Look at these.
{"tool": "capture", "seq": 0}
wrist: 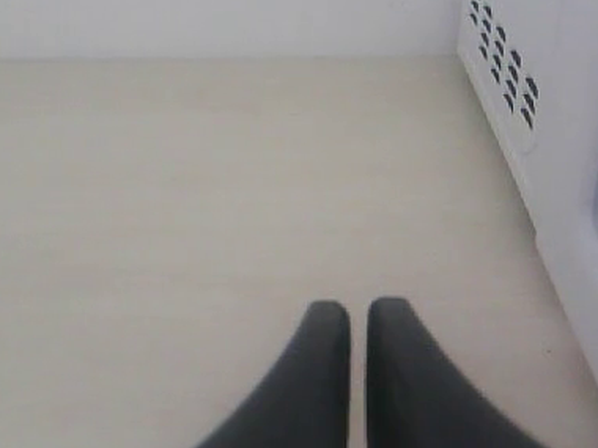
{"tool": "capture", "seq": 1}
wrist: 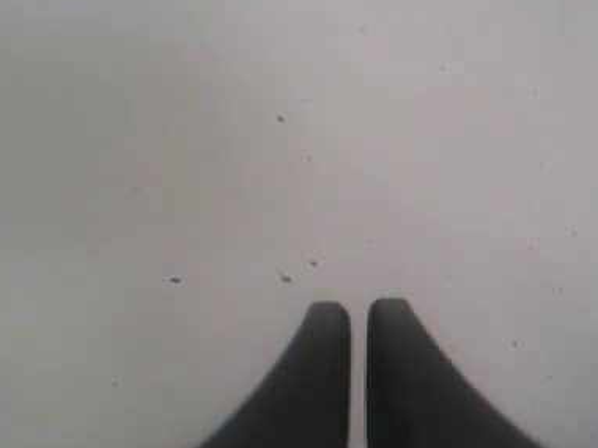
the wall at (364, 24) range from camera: 54.0 cm
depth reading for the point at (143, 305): 55.7 cm
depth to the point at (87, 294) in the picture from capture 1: 55.6 cm
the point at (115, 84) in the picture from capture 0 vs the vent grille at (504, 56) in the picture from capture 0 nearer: the vent grille at (504, 56) in the picture from capture 0
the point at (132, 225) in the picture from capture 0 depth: 47.3 cm
